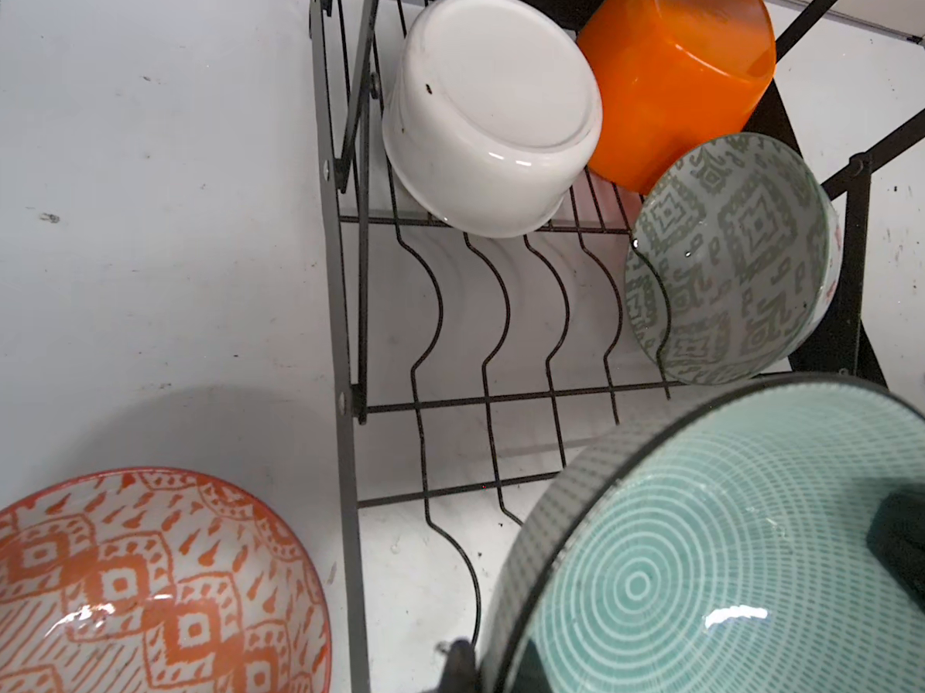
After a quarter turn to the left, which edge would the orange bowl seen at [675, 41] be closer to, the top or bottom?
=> top
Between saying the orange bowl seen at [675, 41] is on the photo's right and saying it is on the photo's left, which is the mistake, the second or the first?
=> the second
